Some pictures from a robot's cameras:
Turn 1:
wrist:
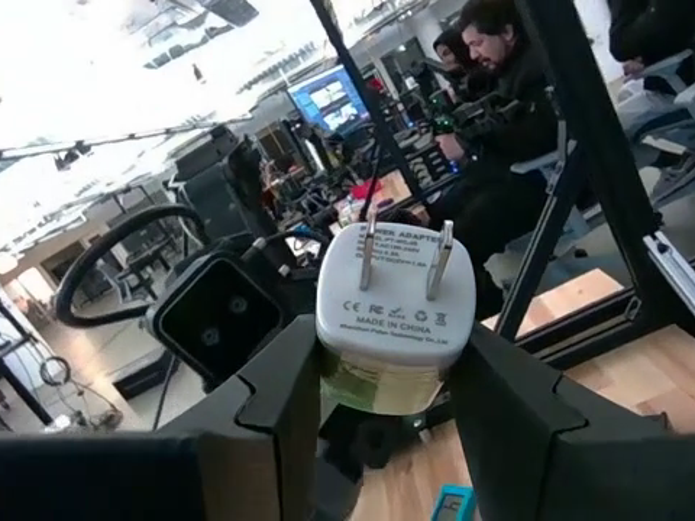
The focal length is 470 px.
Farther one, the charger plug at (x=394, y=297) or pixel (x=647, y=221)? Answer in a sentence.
Pixel (x=647, y=221) lies farther out.
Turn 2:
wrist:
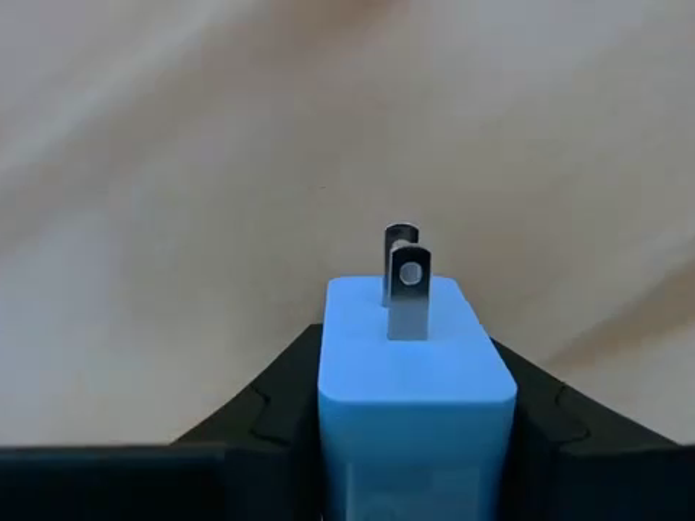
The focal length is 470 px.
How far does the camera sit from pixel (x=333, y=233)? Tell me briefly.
10.1 centimeters from the camera.
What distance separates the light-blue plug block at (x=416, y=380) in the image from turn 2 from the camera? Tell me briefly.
Roughly 6.5 centimeters.
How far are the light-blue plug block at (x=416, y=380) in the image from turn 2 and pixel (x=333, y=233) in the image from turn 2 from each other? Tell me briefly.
Just about 4.4 centimeters.
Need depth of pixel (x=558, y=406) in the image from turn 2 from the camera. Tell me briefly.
6.5 centimeters.
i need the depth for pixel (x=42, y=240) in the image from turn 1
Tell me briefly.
Maybe 365.8 centimeters.
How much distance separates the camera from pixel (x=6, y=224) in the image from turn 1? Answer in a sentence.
It's roughly 361.5 centimeters from the lens.
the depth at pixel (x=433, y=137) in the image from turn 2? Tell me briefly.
Somewhere near 9.6 centimeters.
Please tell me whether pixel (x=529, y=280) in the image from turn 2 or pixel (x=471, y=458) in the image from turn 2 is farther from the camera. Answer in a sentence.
Pixel (x=529, y=280) in the image from turn 2 is further.
